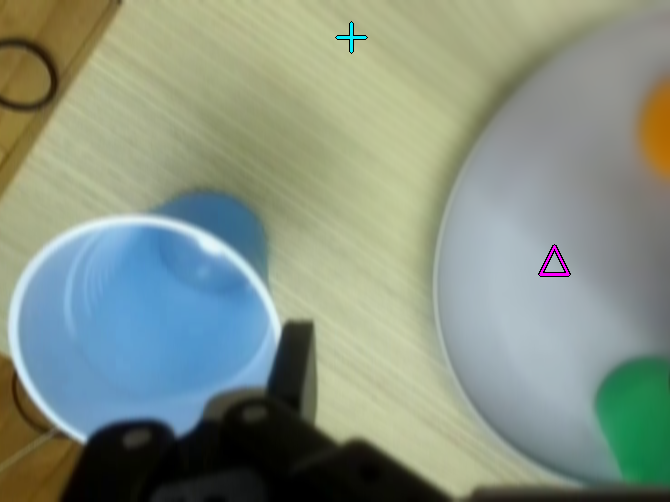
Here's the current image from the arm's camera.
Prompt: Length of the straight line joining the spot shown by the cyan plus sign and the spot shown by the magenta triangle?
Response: Approximately 151 mm.

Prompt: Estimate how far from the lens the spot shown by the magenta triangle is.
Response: Approximately 341 mm.

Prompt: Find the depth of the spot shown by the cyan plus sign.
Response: Approximately 317 mm.

